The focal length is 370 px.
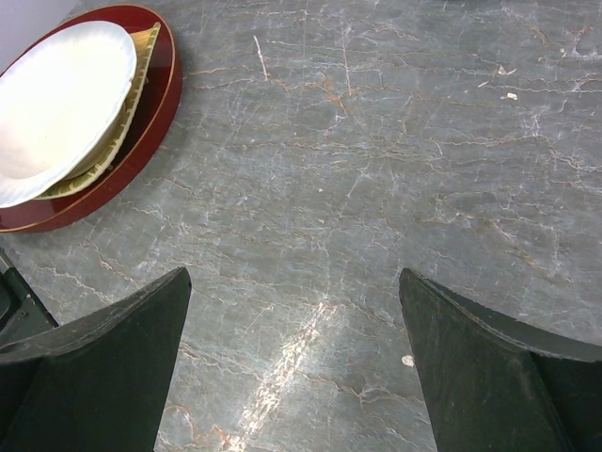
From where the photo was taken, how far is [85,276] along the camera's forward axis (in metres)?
0.33

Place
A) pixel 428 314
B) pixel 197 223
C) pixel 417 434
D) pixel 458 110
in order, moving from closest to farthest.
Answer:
pixel 428 314 < pixel 417 434 < pixel 458 110 < pixel 197 223

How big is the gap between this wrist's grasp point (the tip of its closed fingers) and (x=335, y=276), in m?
0.11

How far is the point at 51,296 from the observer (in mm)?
333

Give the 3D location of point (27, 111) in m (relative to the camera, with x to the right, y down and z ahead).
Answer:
(-0.284, -0.120, 0.381)

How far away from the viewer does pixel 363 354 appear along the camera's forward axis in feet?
0.76

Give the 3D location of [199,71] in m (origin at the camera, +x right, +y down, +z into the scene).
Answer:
(-0.106, -0.166, 0.390)

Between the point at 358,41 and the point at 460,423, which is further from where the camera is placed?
the point at 358,41

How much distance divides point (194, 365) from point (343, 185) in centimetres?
17.3

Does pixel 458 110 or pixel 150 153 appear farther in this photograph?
pixel 150 153

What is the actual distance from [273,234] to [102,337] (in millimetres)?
205

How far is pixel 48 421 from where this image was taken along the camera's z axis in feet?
0.21

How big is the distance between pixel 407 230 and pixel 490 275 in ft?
0.19

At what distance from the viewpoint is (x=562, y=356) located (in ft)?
0.21

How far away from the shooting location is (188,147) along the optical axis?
35.0 centimetres

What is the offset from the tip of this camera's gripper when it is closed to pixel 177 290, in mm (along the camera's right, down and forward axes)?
(-43, 3, -15)

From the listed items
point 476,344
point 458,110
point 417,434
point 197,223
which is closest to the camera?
point 476,344

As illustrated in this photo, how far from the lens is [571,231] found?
0.726 feet

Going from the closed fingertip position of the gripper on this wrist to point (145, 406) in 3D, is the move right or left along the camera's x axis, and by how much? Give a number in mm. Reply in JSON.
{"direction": "left", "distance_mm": 43}

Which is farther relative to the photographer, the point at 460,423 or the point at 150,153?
the point at 150,153

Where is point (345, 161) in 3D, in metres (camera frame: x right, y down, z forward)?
(0.037, -0.051, 0.290)

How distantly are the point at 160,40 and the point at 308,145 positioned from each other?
0.23 metres

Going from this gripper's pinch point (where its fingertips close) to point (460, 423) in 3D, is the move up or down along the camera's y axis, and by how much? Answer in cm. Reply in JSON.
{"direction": "down", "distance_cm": 3.1}

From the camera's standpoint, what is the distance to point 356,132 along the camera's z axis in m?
0.30

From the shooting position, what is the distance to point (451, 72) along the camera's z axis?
0.956 ft

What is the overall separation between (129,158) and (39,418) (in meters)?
0.31

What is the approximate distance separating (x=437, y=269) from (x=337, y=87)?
18.1 centimetres
